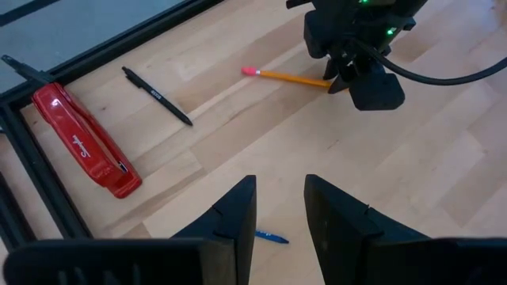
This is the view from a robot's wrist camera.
Do you agree or disagree: the gripper isn't to the right of the red stapler in the wrist camera image. Disagree.
If the gripper moved a little to the right in this view, would it get closer to the red stapler? No.
